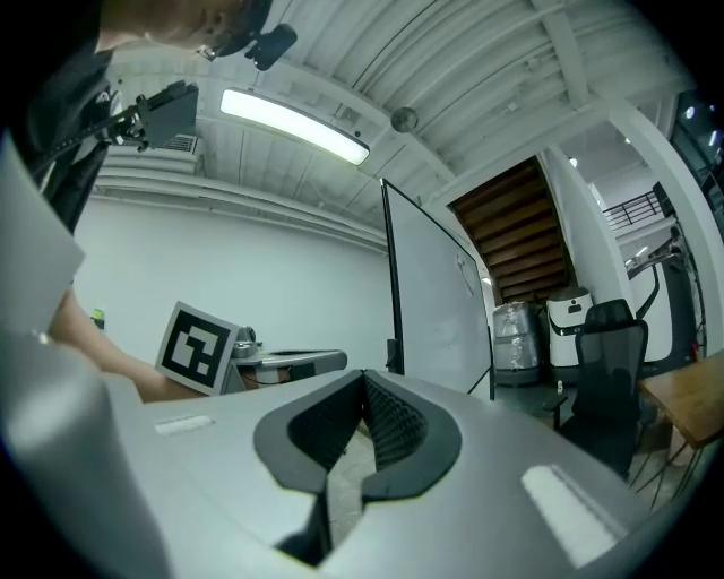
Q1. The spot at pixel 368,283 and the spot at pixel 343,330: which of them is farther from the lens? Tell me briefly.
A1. My answer is the spot at pixel 368,283.

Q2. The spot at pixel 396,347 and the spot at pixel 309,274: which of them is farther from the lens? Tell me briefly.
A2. My answer is the spot at pixel 309,274.

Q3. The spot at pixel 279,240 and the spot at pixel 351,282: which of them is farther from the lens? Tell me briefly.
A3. My answer is the spot at pixel 351,282.

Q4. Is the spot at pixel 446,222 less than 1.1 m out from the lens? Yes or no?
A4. No

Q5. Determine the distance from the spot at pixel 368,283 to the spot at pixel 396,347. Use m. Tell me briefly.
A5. 2.21 m or so.

